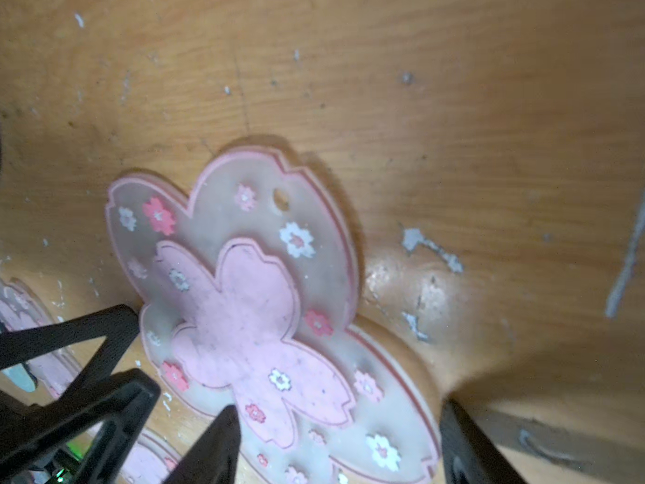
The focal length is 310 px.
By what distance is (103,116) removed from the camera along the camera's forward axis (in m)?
0.12

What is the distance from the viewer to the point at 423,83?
64mm

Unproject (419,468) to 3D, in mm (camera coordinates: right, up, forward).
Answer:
(34, -73, 107)

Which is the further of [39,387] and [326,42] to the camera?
[39,387]

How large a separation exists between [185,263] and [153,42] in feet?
0.23

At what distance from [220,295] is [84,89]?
8.6cm

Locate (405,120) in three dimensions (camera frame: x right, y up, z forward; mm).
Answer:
(18, 25, 68)

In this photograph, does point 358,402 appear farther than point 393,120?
Yes

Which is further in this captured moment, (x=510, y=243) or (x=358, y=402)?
(x=358, y=402)

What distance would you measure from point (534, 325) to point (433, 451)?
5.6 centimetres

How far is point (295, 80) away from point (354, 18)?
19mm

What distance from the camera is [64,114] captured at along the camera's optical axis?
0.13 meters

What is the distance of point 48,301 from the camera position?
0.22 meters

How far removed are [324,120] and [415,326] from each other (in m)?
0.06

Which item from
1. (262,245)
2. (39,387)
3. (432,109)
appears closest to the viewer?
(432,109)

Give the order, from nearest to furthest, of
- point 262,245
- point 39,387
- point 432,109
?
point 432,109, point 262,245, point 39,387

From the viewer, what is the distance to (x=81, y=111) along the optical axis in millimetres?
122

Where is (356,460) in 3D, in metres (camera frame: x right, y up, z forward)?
(0.013, -0.080, 0.122)

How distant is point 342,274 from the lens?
0.09 meters

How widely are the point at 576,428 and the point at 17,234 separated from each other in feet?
0.94

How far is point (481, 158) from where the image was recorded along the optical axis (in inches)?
2.50

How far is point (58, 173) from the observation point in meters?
0.15

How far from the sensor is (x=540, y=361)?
73 mm
